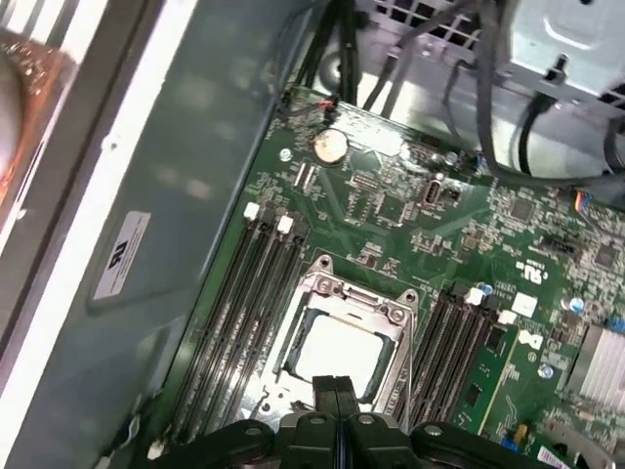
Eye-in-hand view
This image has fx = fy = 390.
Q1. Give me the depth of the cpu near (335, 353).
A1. around 22.5 centimeters

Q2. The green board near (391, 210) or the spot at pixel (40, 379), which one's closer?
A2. the spot at pixel (40, 379)

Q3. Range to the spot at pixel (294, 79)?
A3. around 25.1 centimeters

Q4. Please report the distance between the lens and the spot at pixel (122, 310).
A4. around 14.2 centimeters

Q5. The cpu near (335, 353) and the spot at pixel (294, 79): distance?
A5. around 17.3 centimeters

